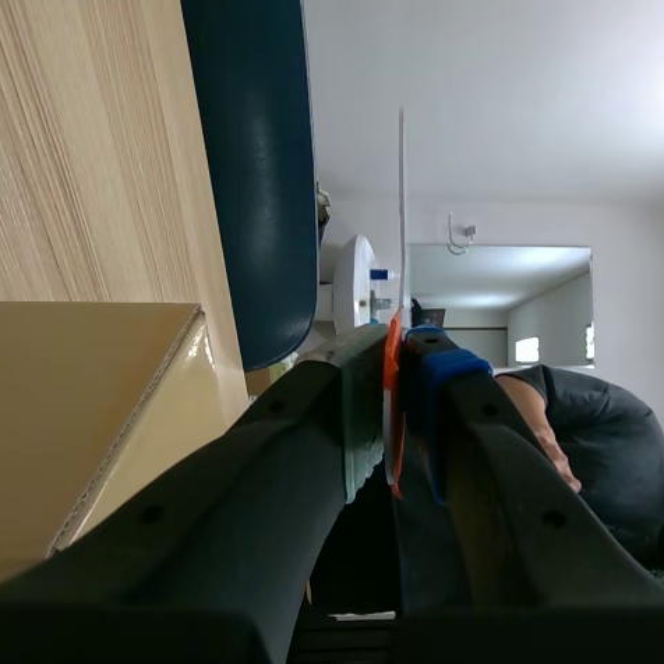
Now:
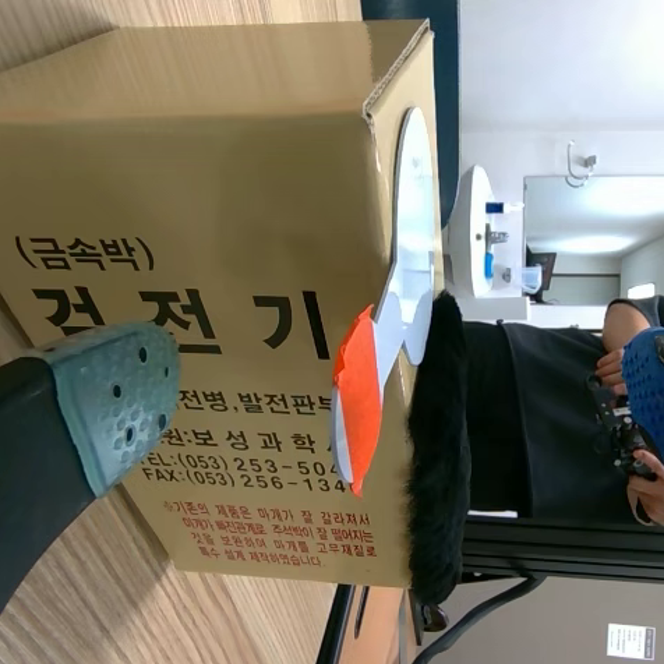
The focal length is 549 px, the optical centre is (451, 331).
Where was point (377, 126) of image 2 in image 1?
hidden
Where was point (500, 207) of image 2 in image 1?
[384, 273]
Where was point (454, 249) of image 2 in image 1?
[337, 314]
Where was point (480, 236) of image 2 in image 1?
[364, 303]
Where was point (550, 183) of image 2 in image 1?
[433, 250]
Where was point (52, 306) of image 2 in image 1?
out of view
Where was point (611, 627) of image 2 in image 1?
out of view
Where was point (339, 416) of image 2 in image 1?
moved
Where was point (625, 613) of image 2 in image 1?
out of view
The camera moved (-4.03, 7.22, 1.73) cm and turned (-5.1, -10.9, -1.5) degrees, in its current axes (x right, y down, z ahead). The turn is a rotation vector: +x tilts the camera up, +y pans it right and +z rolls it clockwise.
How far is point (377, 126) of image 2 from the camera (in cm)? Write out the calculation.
In image 1: hidden, so can't triangulate
Depth ≈ 10.5 cm
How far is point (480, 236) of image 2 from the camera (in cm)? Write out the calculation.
In image 1: (364, 303)
Lens distortion: small
Corrected for the turn = (364, 303) rotated by (5.1, 10.9, 1.5) degrees = (470, 253)
Parallax in y = 253 − 236 = 17 px
Pixels from centre = 253 − 331 = -78 px
Depth = (focal length × move down − pixels from centre × move ahead) / parallax = (549 × 7.22 − (-78) × 1.73) / 17 = (3963.78 − (-134.94)) / 17 = 4098.72 / 17 = 241.1 cm
